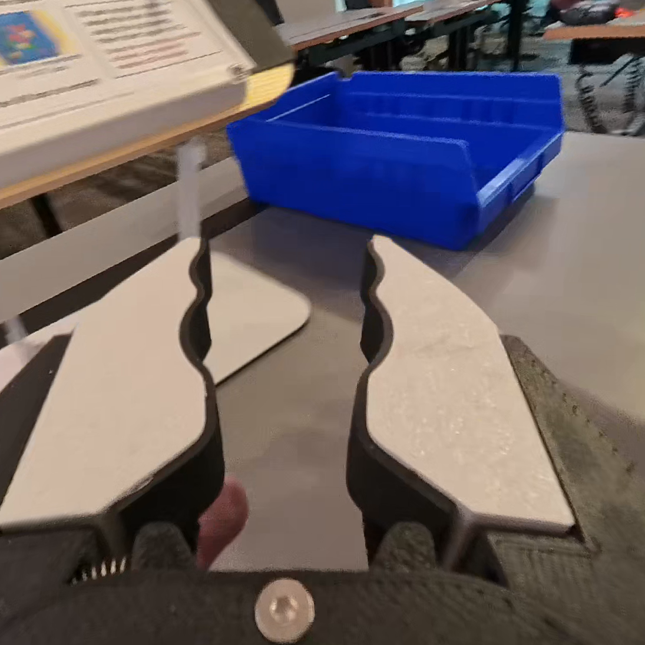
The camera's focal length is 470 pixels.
What's the range from the camera to the empty blue box at (396, 168)?
=> 39.8 cm
i need the depth for the grey table at (641, 297)
=> 35.0 cm
What's the distance from my viewpoint to point (113, 131)?
=> 23.2 cm
Find the depth of point (9, 363).
=> 35.2 cm
What's nearer the camera in this picture, point (512, 485) or point (35, 15)?
=> point (512, 485)
